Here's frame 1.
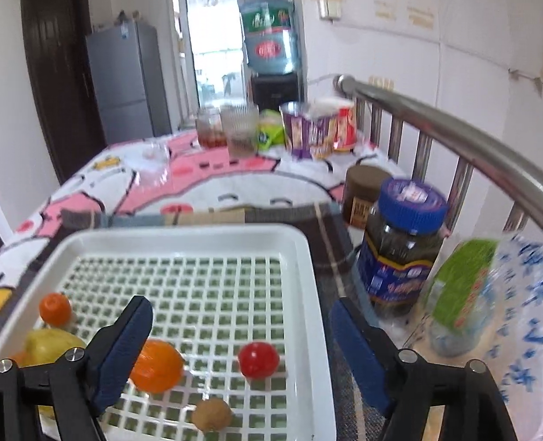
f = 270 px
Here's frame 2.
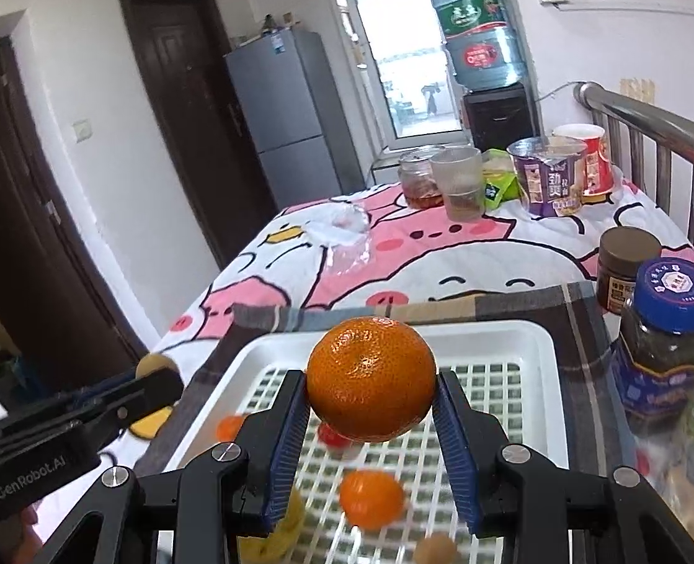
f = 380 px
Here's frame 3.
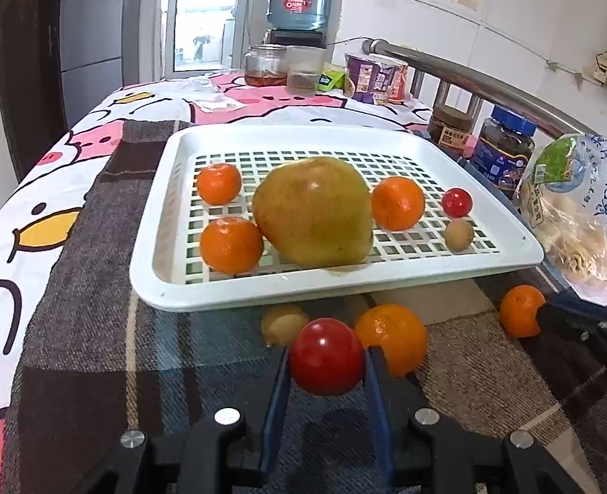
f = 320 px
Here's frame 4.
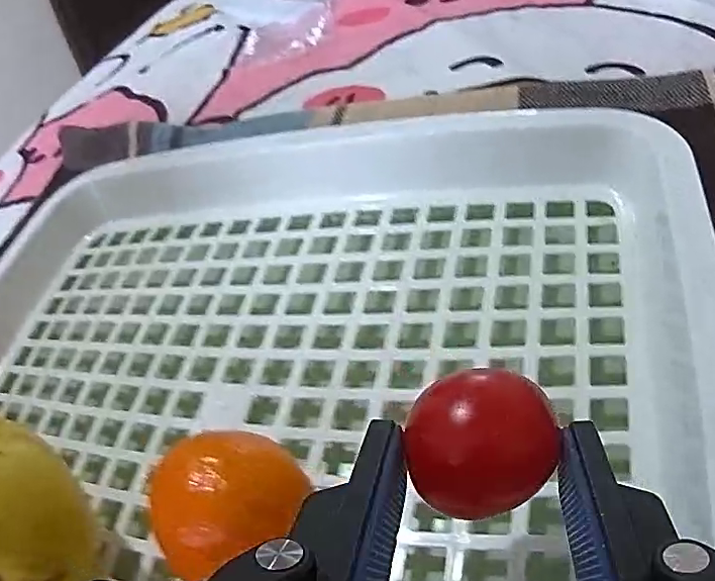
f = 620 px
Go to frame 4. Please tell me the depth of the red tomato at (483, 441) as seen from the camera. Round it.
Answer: approx. 0.11 m
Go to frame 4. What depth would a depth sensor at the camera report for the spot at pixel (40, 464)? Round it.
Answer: approx. 0.15 m
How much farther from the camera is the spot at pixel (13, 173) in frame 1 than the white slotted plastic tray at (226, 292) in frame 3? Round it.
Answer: 0.92 m
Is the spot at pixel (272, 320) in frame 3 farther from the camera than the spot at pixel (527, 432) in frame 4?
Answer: yes
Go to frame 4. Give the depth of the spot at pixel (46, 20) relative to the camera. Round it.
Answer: approx. 1.65 m
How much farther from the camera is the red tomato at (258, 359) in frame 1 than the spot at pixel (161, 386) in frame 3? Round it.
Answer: 0.03 m
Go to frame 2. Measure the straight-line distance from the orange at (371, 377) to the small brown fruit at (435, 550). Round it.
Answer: approx. 0.16 m
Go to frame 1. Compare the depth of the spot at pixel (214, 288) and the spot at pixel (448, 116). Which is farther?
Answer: the spot at pixel (448, 116)
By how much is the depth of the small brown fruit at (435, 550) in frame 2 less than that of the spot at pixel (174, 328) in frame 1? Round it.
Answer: 0.04 m
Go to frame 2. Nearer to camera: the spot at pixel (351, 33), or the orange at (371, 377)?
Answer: the orange at (371, 377)
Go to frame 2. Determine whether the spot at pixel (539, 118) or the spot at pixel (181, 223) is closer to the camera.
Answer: the spot at pixel (539, 118)
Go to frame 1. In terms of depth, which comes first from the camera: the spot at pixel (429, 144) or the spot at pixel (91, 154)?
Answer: the spot at pixel (429, 144)
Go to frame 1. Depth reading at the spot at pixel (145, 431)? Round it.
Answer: approx. 0.14 m
